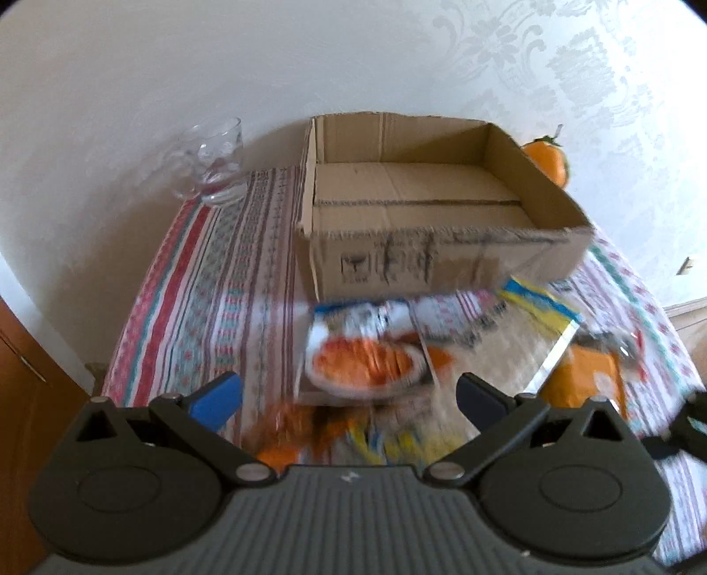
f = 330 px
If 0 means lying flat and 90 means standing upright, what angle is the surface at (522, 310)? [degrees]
12
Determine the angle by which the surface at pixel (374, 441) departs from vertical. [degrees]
67
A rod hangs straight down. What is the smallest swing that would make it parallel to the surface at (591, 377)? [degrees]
88
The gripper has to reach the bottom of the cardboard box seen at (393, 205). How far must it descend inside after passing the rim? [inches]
2.3
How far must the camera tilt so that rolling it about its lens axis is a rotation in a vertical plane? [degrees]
46
